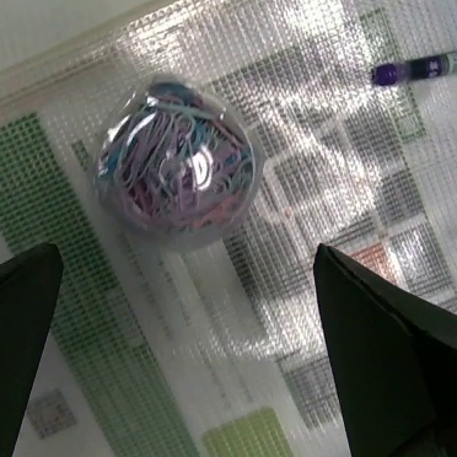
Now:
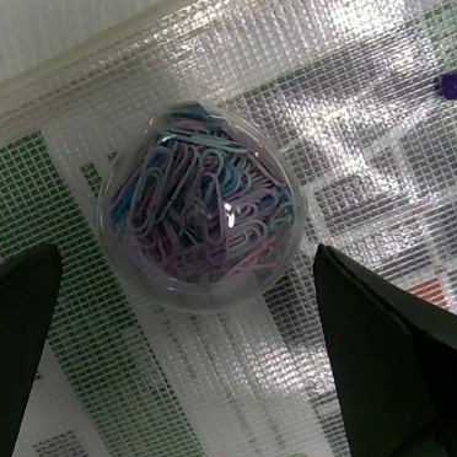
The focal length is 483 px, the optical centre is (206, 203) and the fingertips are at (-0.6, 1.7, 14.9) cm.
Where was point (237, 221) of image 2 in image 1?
[207, 177]
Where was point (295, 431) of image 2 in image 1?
[261, 385]
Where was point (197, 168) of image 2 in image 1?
[173, 132]
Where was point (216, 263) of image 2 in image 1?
[189, 213]
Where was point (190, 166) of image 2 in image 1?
[167, 130]
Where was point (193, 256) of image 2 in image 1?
[169, 207]
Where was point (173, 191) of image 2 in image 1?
[153, 150]
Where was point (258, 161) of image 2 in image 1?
[224, 127]
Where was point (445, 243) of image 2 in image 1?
[386, 211]
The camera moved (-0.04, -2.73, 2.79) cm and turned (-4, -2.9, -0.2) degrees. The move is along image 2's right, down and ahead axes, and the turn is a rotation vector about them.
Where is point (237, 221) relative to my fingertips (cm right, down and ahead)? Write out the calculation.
Match in image 1: (207, 177)
Lens distortion: small
With the camera's turn undone = (207, 177) rotated by (4, 2.9, 0.2) degrees = (232, 143)
Parallax in y = 143 - 221 = -78 px
Pixels from centre = 143 - 203 = -60 px
Depth = (focal length * move down - pixels from centre * move ahead) / parallax = (483 * (-2.73) - (-60) * 2.79) / (-78) = (-1318.59 - (-167.4)) / (-78) = -1151.19 / (-78) = 14.8 cm
Right of the camera = (x - centre x) * depth / focal length = (237 - 206) * 14.8 / 483 = 0.9 cm
Down from the camera = (y - centre y) * depth / focal length = (221 - 203) * 14.8 / 483 = 0.6 cm
Offset = (right, down, depth) - fingertips = (0.9, 0.6, 14.8) - (-0.6, 1.7, 14.9) = (1.5, -1.1, -0.1) cm
Between the fingers? maybe
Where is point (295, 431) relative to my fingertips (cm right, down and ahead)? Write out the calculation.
Match in image 1: (261, 385)
Lens distortion: small
With the camera's turn undone = (261, 385) rotated by (4, 2.9, 0.2) degrees = (284, 349)
Parallax in y = 349 - 431 = -82 px
Pixels from centre = 349 - 203 = 146 px
Depth = (focal length * move down - pixels from centre * move ahead) / parallax = (483 * (-2.73) - 146 * 2.79) / (-82) = (-1318.59 - 407.34) / (-82) = -1725.93 / (-82) = 21.0 cm
Right of the camera = (x - centre x) * depth / focal length = (295 - 206) * 21.0 / 483 = 3.9 cm
Down from the camera = (y - centre y) * depth / focal length = (431 - 203) * 21.0 / 483 = 9.9 cm
Offset = (right, down, depth) - fingertips = (3.9, 9.9, 21.0) - (-0.6, 1.7, 14.9) = (4.5, 8.2, 6.1) cm
Between the fingers? no
